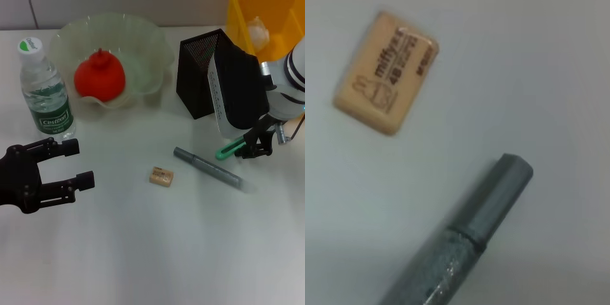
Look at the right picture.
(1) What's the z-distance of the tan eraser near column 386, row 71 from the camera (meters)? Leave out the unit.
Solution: 0.178
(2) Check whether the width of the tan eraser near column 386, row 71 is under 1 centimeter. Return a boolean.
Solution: false
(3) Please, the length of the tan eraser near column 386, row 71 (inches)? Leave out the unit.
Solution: 1.3
